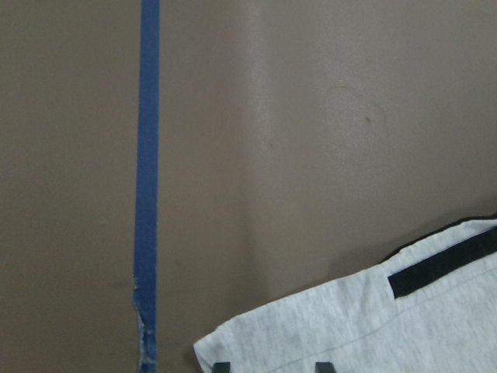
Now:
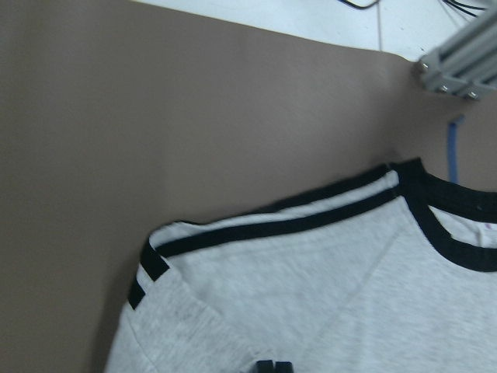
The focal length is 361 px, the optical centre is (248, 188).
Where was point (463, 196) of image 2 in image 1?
out of view
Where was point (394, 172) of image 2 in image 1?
out of view
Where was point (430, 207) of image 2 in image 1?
out of view
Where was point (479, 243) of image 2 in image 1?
out of view
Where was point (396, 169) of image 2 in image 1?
out of view
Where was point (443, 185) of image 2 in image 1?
out of view
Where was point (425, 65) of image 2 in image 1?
out of view
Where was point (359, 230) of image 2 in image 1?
out of view
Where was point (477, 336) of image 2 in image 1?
out of view
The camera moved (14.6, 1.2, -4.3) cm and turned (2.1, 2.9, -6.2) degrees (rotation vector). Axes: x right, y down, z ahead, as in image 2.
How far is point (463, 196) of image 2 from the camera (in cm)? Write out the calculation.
Same point in image 1: out of view, so can't triangulate
Depth by eye ~ 31.8 cm
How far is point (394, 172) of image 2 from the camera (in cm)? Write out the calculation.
Same point in image 1: out of view, so can't triangulate
Depth by eye ~ 29.8 cm
